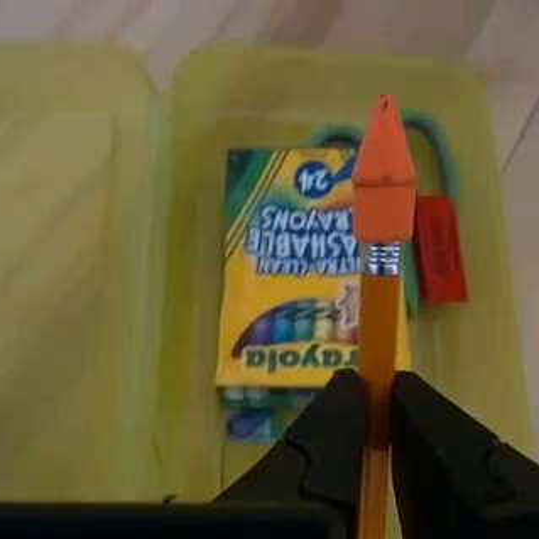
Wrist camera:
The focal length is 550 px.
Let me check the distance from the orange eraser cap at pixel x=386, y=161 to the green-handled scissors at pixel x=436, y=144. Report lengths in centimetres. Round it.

About 19 cm.

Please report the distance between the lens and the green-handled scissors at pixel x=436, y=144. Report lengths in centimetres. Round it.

Its depth is about 27 cm.

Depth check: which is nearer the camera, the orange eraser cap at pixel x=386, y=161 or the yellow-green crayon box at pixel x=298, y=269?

That would be the orange eraser cap.

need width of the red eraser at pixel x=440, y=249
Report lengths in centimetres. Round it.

The red eraser at pixel x=440, y=249: about 2 cm.

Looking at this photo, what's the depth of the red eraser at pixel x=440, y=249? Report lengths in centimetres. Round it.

The red eraser at pixel x=440, y=249 sits about 23 cm away.

